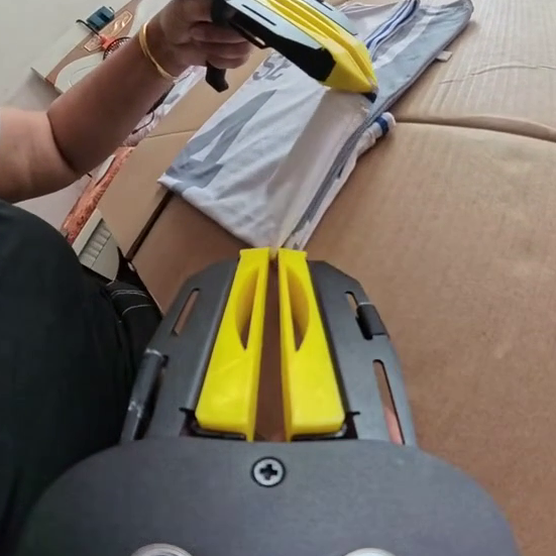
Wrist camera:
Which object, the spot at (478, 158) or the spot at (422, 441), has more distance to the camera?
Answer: spot at (478, 158)
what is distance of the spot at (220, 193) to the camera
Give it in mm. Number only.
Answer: 466
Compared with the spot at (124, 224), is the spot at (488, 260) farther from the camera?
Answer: No.
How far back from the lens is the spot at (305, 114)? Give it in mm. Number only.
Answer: 426
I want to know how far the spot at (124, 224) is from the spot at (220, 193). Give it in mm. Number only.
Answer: 454
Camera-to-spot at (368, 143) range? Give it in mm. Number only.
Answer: 312
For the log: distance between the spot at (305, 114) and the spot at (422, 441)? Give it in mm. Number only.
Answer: 473
